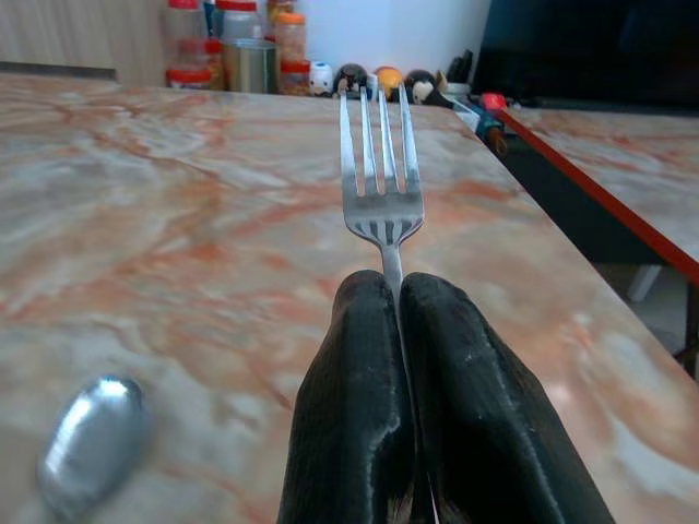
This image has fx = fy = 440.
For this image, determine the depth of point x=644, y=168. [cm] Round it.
55 cm
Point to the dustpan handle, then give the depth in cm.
No dustpan handle in this image
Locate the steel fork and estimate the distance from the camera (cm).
x=382, y=207, 13 cm
